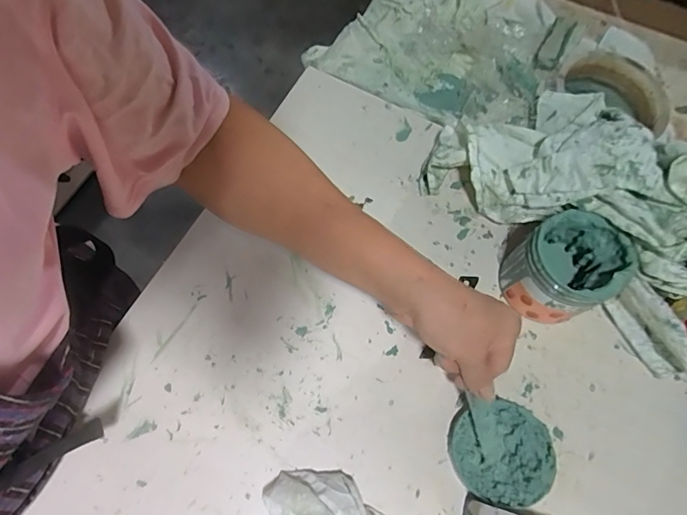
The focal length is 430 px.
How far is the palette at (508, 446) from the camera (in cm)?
36.0
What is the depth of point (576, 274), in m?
0.350
